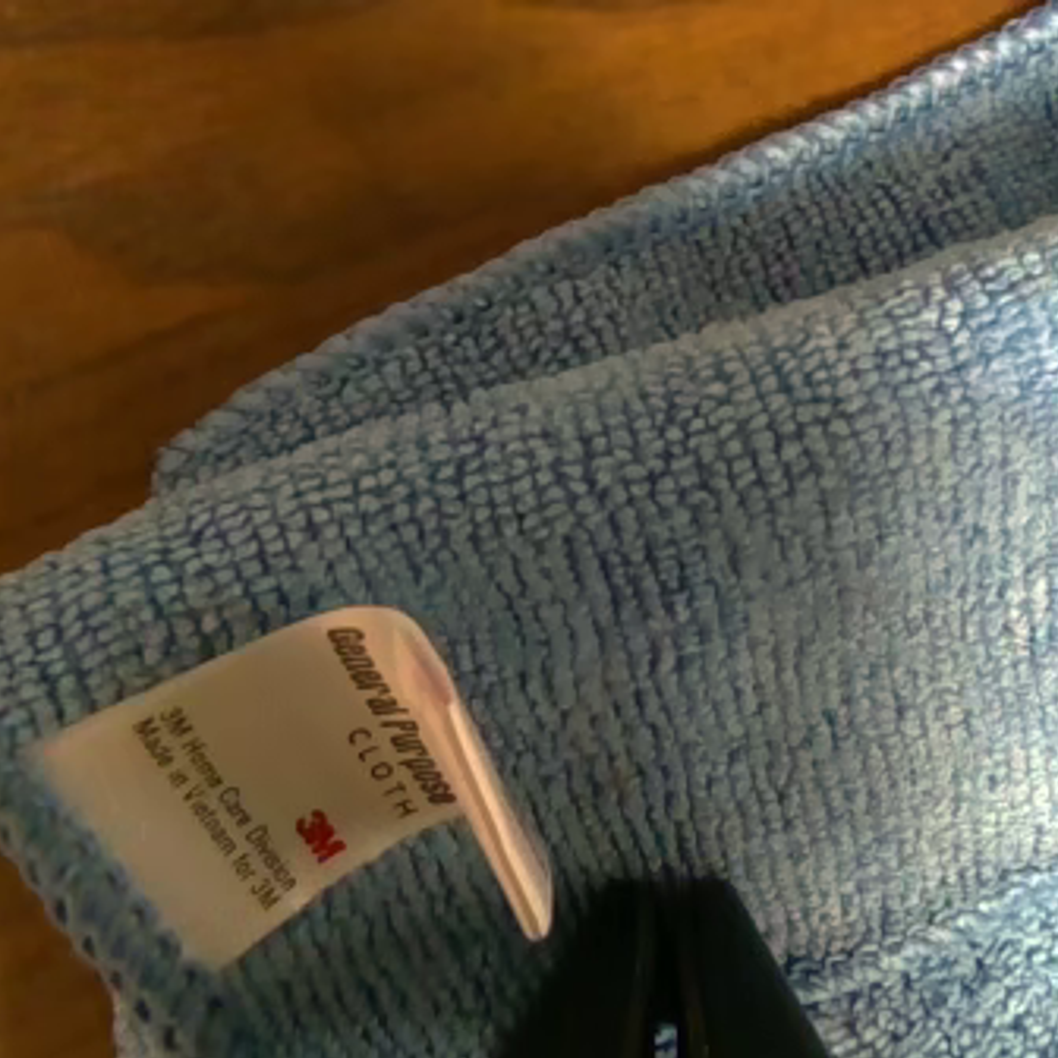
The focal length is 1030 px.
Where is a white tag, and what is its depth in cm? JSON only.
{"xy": [275, 766], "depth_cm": 7.8}
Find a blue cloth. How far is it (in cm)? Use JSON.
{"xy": [996, 502], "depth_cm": 8.8}
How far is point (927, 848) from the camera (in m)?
0.093
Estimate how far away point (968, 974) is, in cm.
9.6
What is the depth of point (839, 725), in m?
0.088
